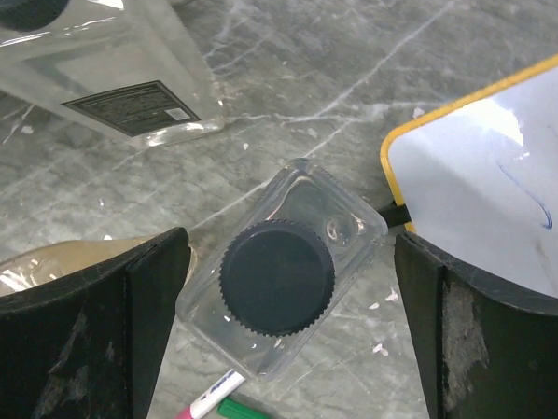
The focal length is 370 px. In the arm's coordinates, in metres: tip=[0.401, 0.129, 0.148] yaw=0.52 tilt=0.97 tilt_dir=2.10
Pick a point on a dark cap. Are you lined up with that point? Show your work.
Dark cap: pixel (278, 278)
Where the gripper would land, going straight down: (298, 233)
Gap right in the image: about -0.005 m
Gap up in the image: about -0.012 m
Image right, in the arm's axes = (cos(yaw), sin(yaw)) = (cos(0.52), sin(0.52)) = (0.868, 0.497)
Image up, in the arm's axes = (-sin(yaw), cos(yaw)) = (-0.497, 0.868)
Move = gap right * image right + gap up * image up = -0.005 * (0.868, 0.497) + (-0.012) * (-0.497, 0.868) = (0.002, -0.013) m
Goal = tip + move = (0.401, 0.129) + (0.002, -0.013) = (0.403, 0.116) m
Length of the move = sqrt(0.002^2 + (-0.013)^2) = 0.013 m
Lined up (within 0.02 m)? 0.013 < 0.02, so yes
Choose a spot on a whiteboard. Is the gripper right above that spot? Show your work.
Whiteboard: pixel (523, 176)
Where the gripper would land, going straight down: (298, 233)
Gap right in the image: about 0.134 m
Gap up in the image: about 0.033 m
Image right, in the arm's axes = (cos(yaw), sin(yaw)) = (cos(0.52), sin(0.52)) = (0.868, 0.497)
Image up, in the arm's axes = (-sin(yaw), cos(yaw)) = (-0.497, 0.868)
Move = gap right * image right + gap up * image up = 0.134 * (0.868, 0.497) + 0.033 * (-0.497, 0.868) = (0.100, 0.095) m
Goal = tip + move = (0.401, 0.129) + (0.100, 0.095) = (0.501, 0.224) m
Length of the move = sqrt(0.100^2 + 0.095^2) = 0.138 m
Lined up (within 0.02 m)? 0.138 >= 0.02, so no
